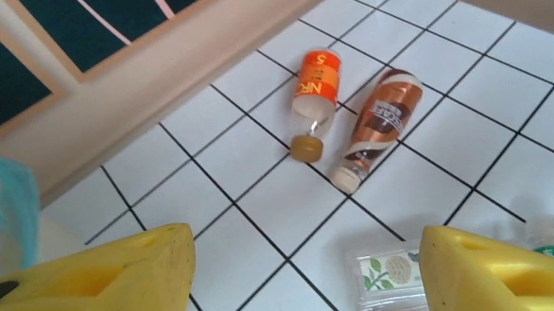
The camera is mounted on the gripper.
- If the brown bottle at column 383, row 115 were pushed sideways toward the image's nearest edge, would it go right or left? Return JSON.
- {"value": "right"}
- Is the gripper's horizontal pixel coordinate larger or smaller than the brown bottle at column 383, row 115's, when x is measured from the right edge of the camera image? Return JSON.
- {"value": "larger"}
